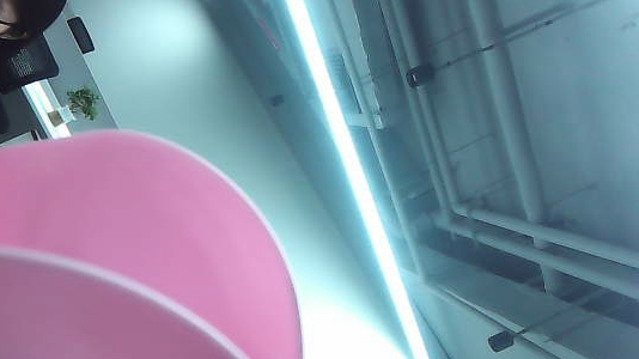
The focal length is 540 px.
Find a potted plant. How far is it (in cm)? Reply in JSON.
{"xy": [84, 98], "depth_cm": 324.8}
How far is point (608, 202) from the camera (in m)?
2.572
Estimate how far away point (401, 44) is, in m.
3.164
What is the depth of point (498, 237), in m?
3.321
